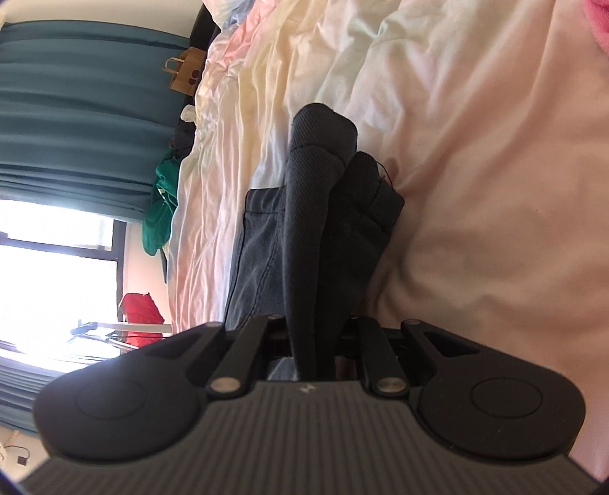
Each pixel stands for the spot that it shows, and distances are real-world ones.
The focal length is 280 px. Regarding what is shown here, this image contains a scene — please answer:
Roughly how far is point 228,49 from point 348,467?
2.511 ft

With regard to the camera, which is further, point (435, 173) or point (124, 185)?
point (124, 185)

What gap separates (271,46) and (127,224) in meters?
1.711

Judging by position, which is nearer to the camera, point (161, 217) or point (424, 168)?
point (424, 168)

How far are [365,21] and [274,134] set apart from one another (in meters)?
0.162

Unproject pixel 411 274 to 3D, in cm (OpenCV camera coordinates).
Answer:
(5.2, 1.9, 14.0)

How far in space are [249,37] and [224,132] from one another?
0.243 meters

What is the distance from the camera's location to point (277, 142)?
11.81 inches

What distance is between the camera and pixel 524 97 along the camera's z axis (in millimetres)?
90

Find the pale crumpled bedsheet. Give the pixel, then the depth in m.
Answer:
(475, 190), 0.113 m

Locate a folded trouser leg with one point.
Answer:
[316, 198]

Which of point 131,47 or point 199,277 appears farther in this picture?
point 131,47

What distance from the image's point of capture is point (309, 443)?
0.042 meters

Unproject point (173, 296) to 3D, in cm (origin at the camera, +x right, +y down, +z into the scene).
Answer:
(-34.6, 15.0, 64.6)

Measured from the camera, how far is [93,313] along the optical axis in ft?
5.252

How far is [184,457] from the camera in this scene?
0.117ft

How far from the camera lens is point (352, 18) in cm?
19.7

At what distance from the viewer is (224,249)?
41.4 cm

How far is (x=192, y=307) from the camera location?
1.764ft

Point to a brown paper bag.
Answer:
(186, 72)
